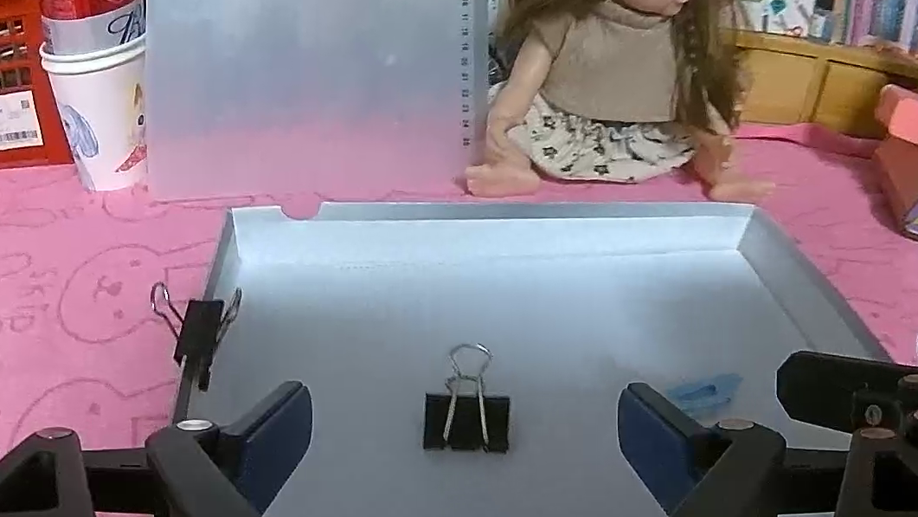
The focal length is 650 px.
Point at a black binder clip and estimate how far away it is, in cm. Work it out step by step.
Position in the image: (466, 421)
Edges: (427, 395), (508, 399)
Apparent size = √((508 - 427)² + (399 - 395)²) = 81 px
True size ≈ 3.2 cm
Distance from the camera = focal length · true size / apparent size = 650 · 3.2 / 81 = 25.7 cm
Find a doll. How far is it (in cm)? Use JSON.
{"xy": [625, 55], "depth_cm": 41.2}
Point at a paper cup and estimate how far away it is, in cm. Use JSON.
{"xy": [100, 119], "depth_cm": 34.8}
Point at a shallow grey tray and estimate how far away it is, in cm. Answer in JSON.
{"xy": [560, 224], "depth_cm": 34.2}
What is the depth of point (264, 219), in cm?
31.3
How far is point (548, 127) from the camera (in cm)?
44.5
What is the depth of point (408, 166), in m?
0.409
